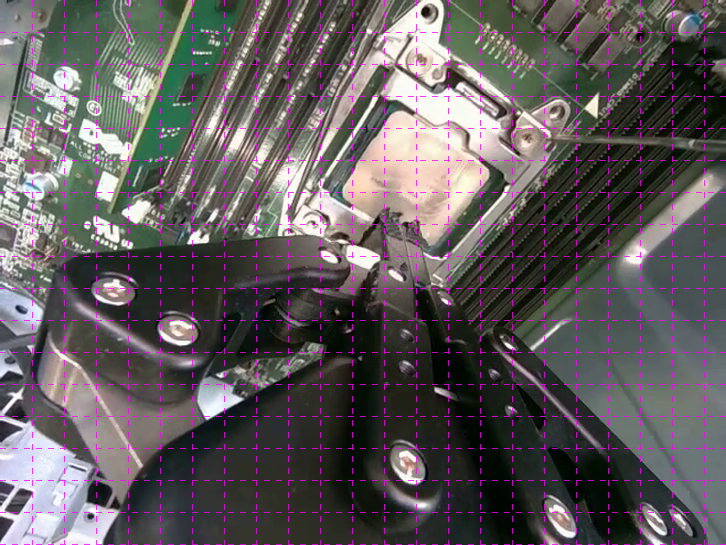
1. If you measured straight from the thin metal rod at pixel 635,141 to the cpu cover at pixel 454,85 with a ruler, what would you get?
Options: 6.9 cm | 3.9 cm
6.9 cm
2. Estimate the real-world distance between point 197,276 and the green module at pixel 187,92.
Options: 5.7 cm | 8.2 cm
8.2 cm
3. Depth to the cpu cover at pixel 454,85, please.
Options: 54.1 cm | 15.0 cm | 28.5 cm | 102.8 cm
15.0 cm
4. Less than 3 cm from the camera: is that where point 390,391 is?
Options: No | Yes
No
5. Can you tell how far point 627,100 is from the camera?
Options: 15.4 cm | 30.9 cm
15.4 cm
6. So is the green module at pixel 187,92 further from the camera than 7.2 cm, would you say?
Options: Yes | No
Yes
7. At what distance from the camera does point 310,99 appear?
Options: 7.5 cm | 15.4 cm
15.4 cm
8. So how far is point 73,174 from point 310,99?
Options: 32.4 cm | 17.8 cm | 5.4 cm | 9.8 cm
9.8 cm
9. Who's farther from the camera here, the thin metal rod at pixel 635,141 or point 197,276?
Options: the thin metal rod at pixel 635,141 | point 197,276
the thin metal rod at pixel 635,141
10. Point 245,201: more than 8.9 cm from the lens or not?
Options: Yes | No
Yes
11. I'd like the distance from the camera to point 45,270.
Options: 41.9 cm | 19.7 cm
19.7 cm
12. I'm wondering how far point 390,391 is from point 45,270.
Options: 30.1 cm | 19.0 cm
19.0 cm
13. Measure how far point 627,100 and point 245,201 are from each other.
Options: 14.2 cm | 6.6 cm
14.2 cm
